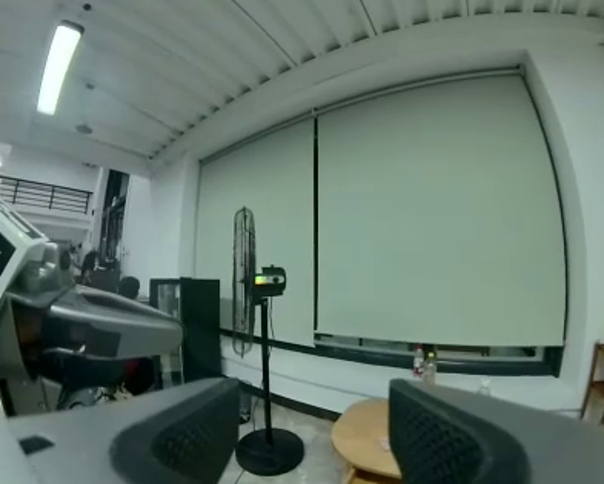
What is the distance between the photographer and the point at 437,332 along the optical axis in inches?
51.93

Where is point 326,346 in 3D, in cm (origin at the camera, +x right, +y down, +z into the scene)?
(21.8, 92.8, 193.1)

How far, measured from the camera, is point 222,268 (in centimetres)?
249.6

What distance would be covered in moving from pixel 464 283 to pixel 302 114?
2024 millimetres

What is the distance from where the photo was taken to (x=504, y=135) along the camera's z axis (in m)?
1.246

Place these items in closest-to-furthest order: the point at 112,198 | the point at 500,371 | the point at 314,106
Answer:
the point at 500,371 → the point at 314,106 → the point at 112,198

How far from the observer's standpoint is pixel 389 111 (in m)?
1.722

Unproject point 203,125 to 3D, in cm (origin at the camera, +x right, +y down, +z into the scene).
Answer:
(-120.5, -145.8, 265.0)

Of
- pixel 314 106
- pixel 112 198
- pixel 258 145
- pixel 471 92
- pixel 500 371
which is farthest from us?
pixel 112 198

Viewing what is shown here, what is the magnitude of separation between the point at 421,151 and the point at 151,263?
3.642m

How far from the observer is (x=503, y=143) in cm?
125.0

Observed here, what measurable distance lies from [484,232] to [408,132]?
918 millimetres

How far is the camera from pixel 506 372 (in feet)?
3.655

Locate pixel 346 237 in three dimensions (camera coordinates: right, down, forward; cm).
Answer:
(34.0, -3.8, 176.0)

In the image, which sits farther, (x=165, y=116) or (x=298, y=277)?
(x=165, y=116)

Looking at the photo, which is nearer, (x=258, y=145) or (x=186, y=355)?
(x=186, y=355)

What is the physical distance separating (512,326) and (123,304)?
5.828ft

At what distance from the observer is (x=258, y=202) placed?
2308 mm

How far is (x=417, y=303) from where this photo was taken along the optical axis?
4.658ft

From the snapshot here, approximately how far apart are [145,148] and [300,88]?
8.945 feet

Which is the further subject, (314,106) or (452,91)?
(314,106)

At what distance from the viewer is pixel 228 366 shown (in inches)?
80.42

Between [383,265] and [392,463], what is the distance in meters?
1.223
